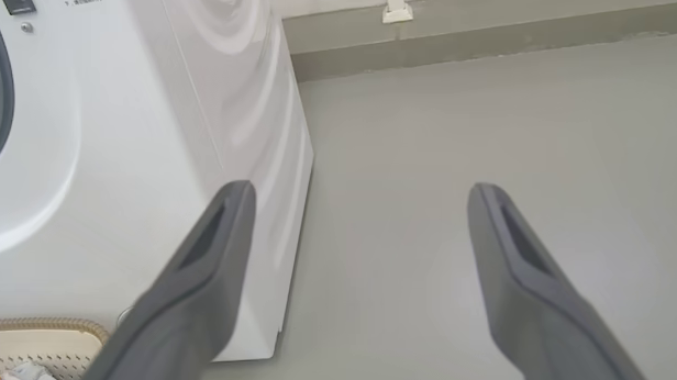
Depth estimate for pixel (520,336), please.
A) 15in
B) 9in
C) 3in
D) 5in
C) 3in
Depth estimate for pixel (98,43), please.
A) 127in
B) 32in
C) 64in
D) 16in
D) 16in
Tell me the distance between the camera and pixel (80,96).
A) 17in
B) 10in
A) 17in
Say how far pixel (520,336) is from pixel (80,96).
A) 11in
B) 6in
C) 17in
C) 17in
